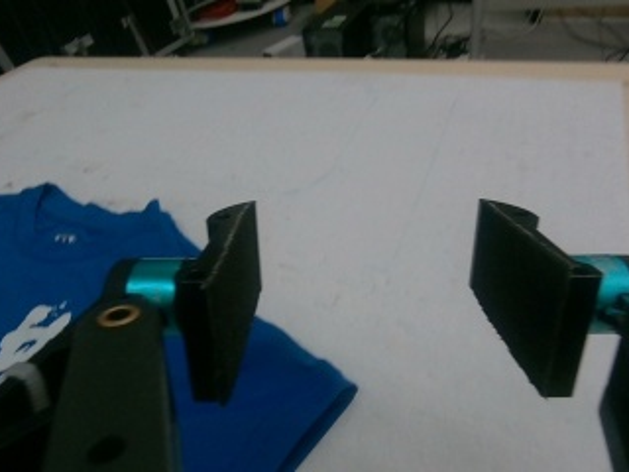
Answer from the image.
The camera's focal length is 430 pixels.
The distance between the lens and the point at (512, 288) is 4 inches.
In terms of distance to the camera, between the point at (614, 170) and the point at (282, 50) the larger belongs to the point at (282, 50).
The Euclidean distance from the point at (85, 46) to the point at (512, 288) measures 90 inches.
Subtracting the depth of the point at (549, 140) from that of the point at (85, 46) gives 64 inches.
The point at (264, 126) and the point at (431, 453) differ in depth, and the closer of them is the point at (431, 453).
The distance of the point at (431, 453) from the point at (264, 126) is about 12 inches.
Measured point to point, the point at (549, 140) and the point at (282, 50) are 80 inches apart.
